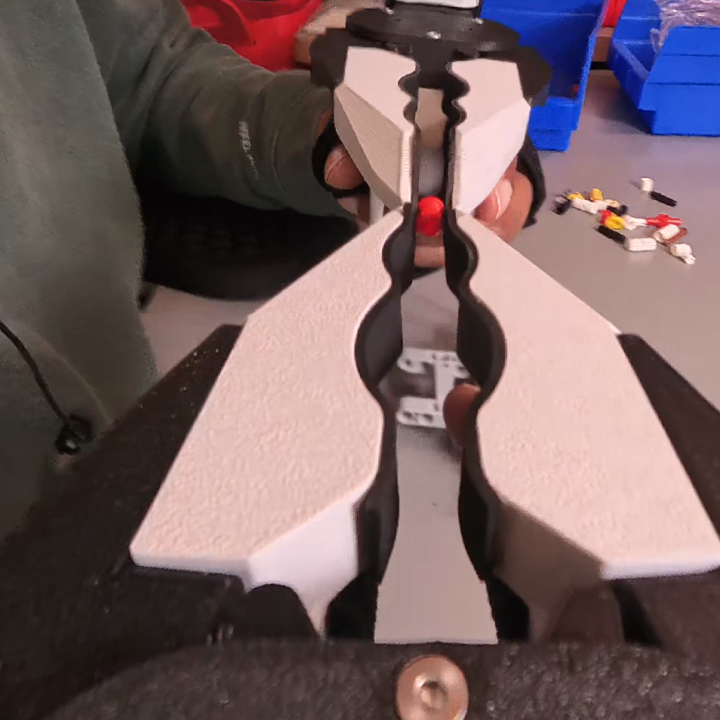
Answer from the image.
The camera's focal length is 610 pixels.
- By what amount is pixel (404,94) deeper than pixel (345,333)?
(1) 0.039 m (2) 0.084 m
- (2) 0.084 m
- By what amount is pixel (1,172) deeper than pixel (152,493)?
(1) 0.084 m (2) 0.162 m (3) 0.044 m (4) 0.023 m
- (2) 0.162 m
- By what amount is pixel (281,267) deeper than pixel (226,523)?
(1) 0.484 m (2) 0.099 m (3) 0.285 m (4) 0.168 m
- (3) 0.285 m
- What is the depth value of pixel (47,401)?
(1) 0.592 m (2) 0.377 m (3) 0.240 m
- (3) 0.240 m
